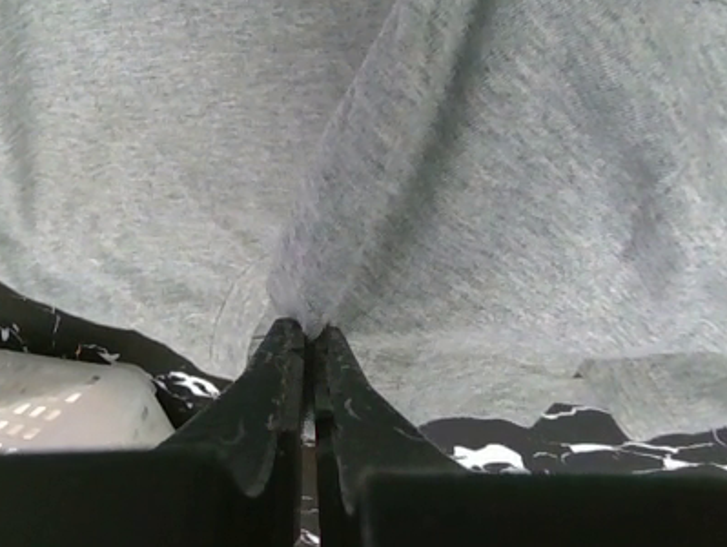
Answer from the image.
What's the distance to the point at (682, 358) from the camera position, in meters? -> 0.23 meters.
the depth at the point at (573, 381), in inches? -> About 10 inches from the camera.
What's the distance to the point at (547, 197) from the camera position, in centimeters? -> Maybe 19 centimeters.
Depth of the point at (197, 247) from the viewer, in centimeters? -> Looks like 29 centimeters.
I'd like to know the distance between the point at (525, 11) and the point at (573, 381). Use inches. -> That's roughly 6 inches.
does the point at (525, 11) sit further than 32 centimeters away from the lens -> no
